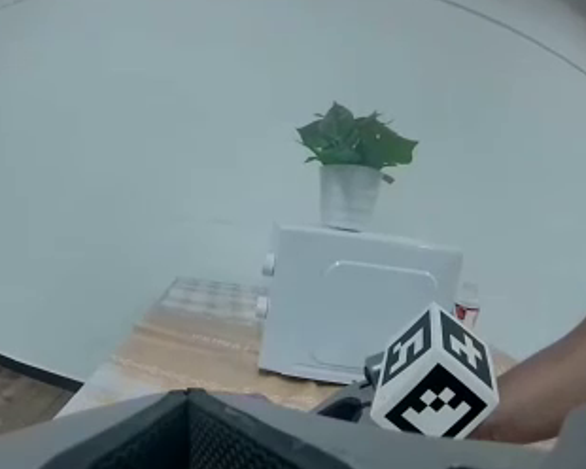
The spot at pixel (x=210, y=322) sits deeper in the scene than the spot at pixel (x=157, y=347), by 6in.
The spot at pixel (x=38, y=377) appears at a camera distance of 38in.
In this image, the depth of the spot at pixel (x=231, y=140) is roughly 43in.
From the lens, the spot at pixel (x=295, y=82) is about 44in away.
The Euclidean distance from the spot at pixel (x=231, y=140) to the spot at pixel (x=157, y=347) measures 34in.
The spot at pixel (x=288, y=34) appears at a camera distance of 43in.
